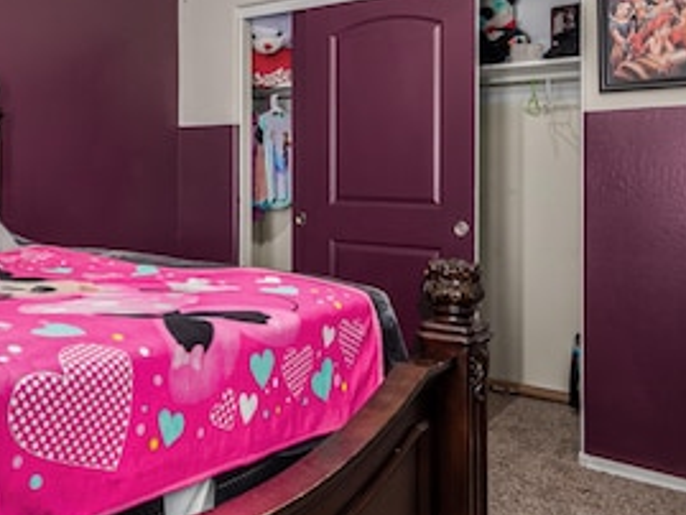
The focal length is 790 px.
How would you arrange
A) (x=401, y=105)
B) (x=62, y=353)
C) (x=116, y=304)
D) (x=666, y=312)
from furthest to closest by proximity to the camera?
(x=401, y=105), (x=666, y=312), (x=116, y=304), (x=62, y=353)

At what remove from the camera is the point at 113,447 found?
116 cm

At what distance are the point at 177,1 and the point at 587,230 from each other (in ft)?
8.06

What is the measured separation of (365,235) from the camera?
149 inches

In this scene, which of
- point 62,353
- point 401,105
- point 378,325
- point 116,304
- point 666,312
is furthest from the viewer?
point 401,105

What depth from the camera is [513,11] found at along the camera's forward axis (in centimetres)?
391

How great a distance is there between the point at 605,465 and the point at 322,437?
191 centimetres

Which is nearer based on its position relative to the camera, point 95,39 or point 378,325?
point 378,325

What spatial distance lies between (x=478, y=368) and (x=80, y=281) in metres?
0.99

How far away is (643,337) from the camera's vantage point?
310cm

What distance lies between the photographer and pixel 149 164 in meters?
4.09

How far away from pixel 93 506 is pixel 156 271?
1.08 m

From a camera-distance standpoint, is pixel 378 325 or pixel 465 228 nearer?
pixel 378 325

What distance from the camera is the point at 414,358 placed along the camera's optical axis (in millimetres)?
1916

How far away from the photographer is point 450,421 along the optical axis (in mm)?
1880

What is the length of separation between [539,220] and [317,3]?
1.51m

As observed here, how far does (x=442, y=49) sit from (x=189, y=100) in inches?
58.5

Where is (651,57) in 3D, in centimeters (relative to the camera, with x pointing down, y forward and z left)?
(-73, 295, -109)

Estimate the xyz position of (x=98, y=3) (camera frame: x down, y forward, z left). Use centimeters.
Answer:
(-126, 367, 122)

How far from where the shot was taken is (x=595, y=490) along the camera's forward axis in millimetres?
3002

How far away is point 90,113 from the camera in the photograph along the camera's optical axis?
371 centimetres

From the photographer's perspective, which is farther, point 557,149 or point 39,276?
point 557,149

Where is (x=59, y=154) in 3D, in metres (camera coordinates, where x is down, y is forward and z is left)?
(-0.49, 3.57, 1.35)
